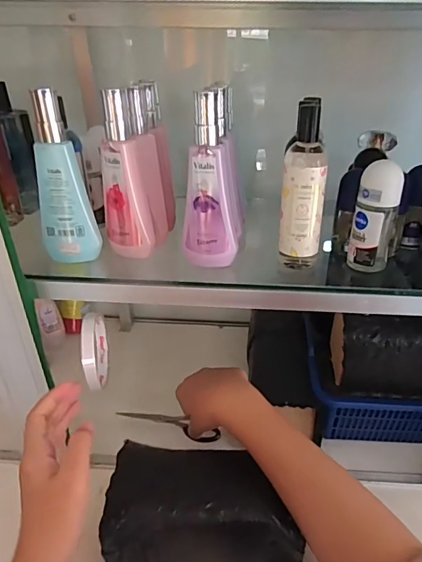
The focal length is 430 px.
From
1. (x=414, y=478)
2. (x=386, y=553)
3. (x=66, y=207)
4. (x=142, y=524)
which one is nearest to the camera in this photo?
(x=386, y=553)

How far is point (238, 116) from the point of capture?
0.794 m

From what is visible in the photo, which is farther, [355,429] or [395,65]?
[395,65]

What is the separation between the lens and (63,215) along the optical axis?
1.453 ft

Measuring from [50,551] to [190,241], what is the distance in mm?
292

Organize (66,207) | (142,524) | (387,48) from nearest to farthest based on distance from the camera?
(142,524)
(66,207)
(387,48)

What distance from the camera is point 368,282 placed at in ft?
1.451

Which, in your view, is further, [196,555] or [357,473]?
[357,473]

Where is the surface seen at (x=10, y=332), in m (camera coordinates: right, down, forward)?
(-0.193, 0.052, 0.429)

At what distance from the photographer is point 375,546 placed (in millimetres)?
321

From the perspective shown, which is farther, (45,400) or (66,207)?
(66,207)

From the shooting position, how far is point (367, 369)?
1.550 ft

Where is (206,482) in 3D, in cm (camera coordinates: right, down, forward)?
(-0.3, 19.3, 39.2)

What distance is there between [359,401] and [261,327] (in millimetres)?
181

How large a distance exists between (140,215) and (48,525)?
0.286m

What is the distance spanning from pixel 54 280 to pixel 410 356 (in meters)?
0.382

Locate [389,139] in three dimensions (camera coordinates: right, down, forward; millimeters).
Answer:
(201, -157, 482)

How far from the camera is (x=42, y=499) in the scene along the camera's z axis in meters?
0.332

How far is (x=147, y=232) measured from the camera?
45.5 cm

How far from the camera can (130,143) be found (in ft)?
1.399

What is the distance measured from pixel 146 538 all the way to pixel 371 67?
0.733 m

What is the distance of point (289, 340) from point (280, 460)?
0.728 feet

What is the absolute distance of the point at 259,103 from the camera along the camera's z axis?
78.5cm
